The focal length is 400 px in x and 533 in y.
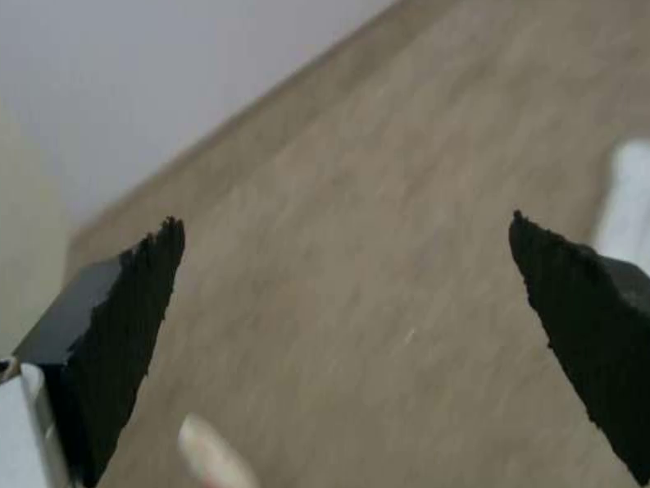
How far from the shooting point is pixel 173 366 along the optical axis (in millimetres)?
485

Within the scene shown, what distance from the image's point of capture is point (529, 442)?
37.5 cm

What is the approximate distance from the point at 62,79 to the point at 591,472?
731mm

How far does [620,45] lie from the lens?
0.798m

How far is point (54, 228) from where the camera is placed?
622 mm

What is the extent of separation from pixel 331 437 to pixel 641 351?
35.3cm

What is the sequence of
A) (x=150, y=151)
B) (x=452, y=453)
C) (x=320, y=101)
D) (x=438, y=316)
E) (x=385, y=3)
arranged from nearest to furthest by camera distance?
(x=452, y=453) < (x=438, y=316) < (x=150, y=151) < (x=320, y=101) < (x=385, y=3)

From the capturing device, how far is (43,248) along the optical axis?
0.618m

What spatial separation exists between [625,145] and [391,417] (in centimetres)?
50.2

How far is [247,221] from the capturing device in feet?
2.036

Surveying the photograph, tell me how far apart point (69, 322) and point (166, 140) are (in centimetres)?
69.4

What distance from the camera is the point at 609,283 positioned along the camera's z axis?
0.088 metres

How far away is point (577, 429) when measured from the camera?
37.6 centimetres

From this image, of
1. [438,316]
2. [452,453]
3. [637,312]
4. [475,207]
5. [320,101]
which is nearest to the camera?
[637,312]

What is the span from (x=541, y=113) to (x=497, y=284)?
0.337 m

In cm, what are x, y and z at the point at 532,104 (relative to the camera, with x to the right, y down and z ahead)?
(37.0, -18.7, 71.7)

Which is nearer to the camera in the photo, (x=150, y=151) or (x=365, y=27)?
(x=150, y=151)

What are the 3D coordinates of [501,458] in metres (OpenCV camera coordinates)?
(0.161, 0.147, 0.370)

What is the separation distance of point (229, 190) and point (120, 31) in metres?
0.246

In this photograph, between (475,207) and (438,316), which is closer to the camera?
(438,316)

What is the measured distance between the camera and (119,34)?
60.8 centimetres

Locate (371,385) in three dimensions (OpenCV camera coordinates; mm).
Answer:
(50, 113, 432)

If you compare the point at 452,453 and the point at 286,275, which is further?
the point at 286,275
